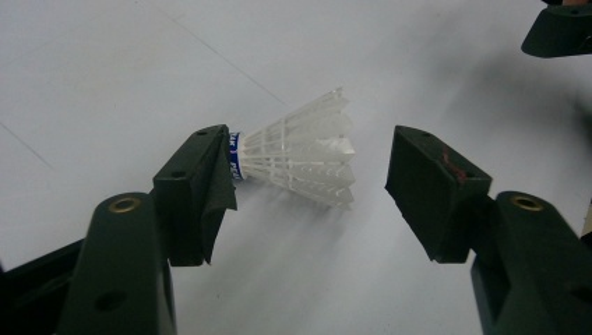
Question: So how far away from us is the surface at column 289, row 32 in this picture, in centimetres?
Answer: around 23.0 cm

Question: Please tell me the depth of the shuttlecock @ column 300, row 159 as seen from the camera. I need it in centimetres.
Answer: around 14.2 cm

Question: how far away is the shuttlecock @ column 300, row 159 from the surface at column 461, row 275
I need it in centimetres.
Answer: around 12.1 cm

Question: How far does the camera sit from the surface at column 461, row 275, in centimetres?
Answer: around 17.7 cm

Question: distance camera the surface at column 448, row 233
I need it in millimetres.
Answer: around 82 mm

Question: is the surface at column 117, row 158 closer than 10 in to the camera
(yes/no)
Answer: yes

